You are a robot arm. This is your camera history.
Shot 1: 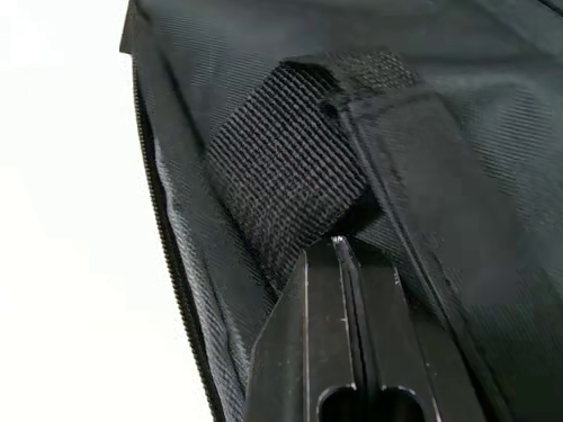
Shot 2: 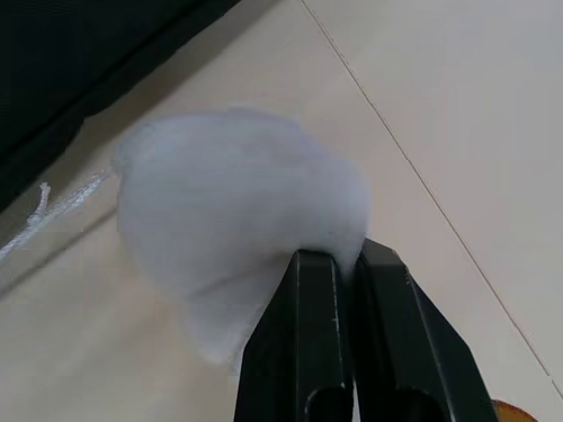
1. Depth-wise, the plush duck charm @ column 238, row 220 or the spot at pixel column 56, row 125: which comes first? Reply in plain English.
The plush duck charm @ column 238, row 220 is nearer the lens.
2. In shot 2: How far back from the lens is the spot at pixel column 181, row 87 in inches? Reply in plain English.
I'd say 5.5 in.
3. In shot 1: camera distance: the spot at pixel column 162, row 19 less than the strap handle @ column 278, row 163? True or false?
False
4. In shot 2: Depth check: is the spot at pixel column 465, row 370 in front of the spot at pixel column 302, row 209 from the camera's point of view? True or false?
True
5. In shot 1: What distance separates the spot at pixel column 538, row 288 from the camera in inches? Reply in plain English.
It's about 3.2 in away.
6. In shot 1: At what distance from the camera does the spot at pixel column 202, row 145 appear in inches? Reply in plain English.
The camera is 4.9 in from the spot at pixel column 202, row 145.
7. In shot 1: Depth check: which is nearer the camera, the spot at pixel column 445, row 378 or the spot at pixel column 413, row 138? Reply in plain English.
The spot at pixel column 445, row 378 is closer.
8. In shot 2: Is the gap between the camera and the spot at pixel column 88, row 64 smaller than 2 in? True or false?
False
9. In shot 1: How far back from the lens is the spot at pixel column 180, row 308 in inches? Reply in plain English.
It's about 4.3 in away.
